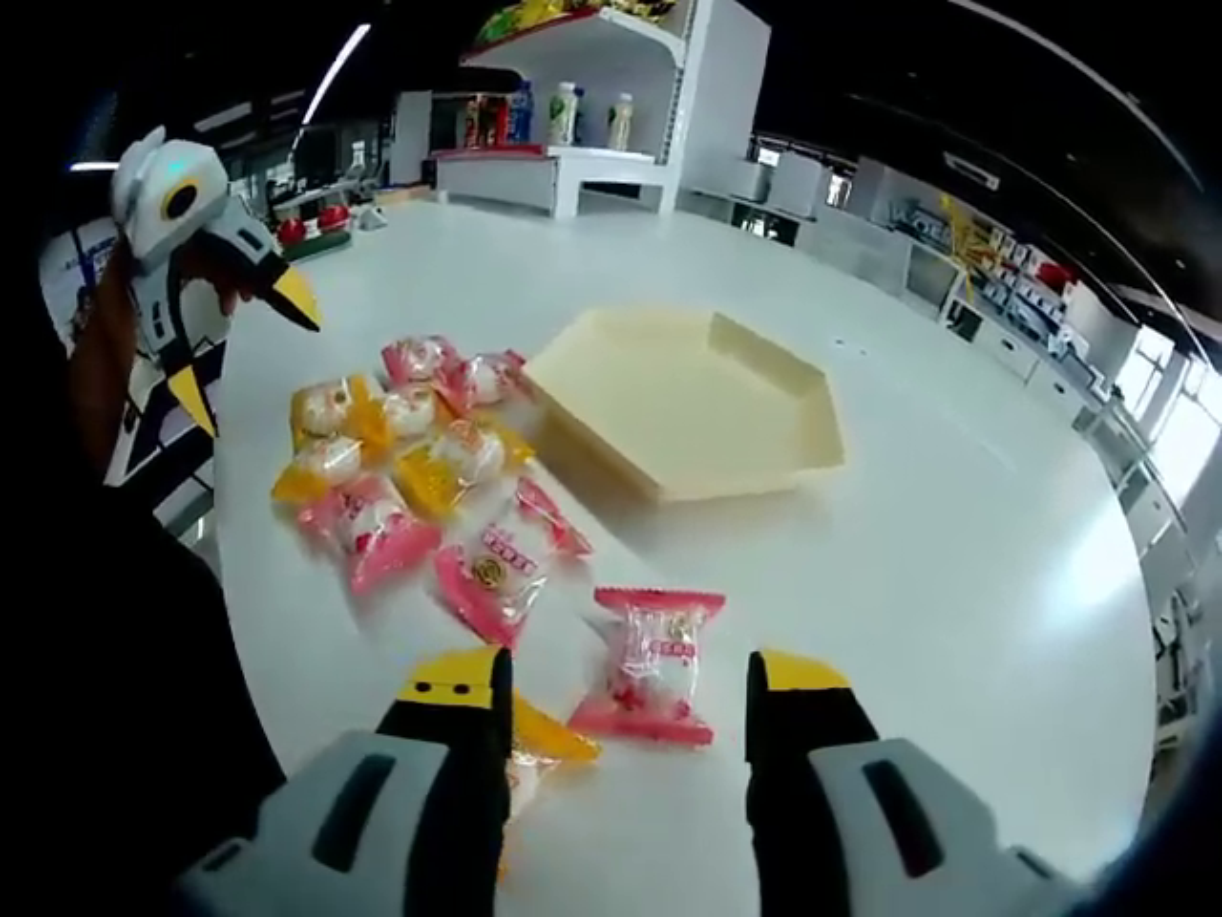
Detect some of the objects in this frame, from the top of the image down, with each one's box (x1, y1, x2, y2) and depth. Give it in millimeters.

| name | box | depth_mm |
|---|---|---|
| white bottle | [607, 94, 634, 151] | 740 |
| white display shelf | [437, 147, 670, 220] | 688 |
| beige hexagonal tray | [525, 308, 844, 502] | 268 |
| pink candy packet | [382, 334, 460, 388] | 241 |
| pink candy packet | [437, 350, 529, 415] | 237 |
| yellow snack bag | [290, 374, 376, 451] | 200 |
| yellow candy packet | [344, 384, 453, 464] | 206 |
| yellow candy packet | [393, 415, 533, 520] | 185 |
| yellow candy packet | [271, 436, 365, 506] | 166 |
| pink candy packet | [298, 474, 441, 596] | 147 |
| pink candy packet | [433, 478, 592, 650] | 147 |
| pink candy packet | [569, 588, 726, 745] | 121 |
| yellow candy packet | [506, 692, 601, 825] | 105 |

